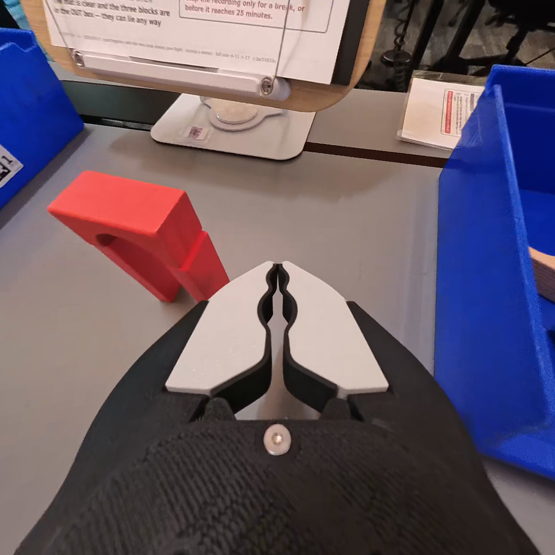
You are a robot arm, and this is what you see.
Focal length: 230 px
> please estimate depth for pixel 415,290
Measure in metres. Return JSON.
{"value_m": 0.217}
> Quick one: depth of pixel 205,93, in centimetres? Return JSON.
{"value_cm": 22.3}
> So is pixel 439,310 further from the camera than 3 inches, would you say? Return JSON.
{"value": true}
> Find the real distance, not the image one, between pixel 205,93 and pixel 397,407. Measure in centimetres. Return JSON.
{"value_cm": 28.4}
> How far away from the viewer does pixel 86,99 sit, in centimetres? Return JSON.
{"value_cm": 39.5}
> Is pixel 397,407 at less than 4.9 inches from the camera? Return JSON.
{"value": true}
